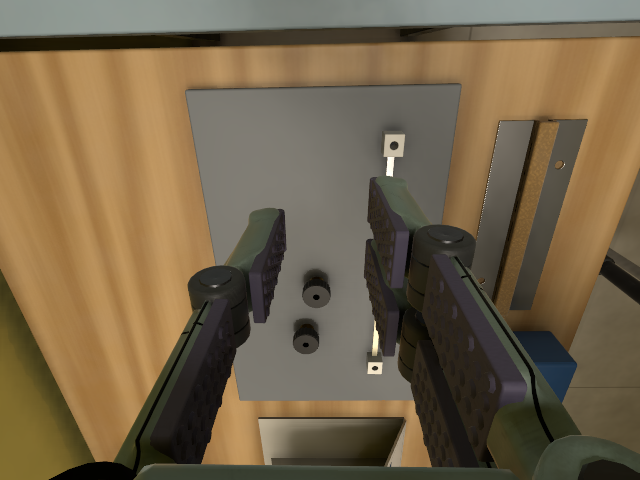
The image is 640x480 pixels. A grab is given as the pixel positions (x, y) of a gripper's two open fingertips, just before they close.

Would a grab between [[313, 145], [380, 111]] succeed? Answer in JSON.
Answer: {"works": false, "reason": "misses"}

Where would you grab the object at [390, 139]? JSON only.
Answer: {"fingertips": [[367, 142], [416, 141]]}

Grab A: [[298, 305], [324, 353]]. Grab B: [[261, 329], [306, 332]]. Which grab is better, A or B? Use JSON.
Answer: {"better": "A", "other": "finger_hits_object"}

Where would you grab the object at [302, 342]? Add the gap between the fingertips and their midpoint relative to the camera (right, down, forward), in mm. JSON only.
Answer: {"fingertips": [[284, 330], [328, 333]], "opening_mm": 48, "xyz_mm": [-14, 100, 391]}

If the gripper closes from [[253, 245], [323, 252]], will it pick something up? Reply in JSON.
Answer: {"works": false, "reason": "misses"}

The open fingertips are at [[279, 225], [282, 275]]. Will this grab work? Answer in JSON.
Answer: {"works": false, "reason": "misses"}

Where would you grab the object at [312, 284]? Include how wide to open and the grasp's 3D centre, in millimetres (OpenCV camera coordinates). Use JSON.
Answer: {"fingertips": [[293, 284], [340, 286]], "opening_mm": 47, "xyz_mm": [-3, 46, 363]}

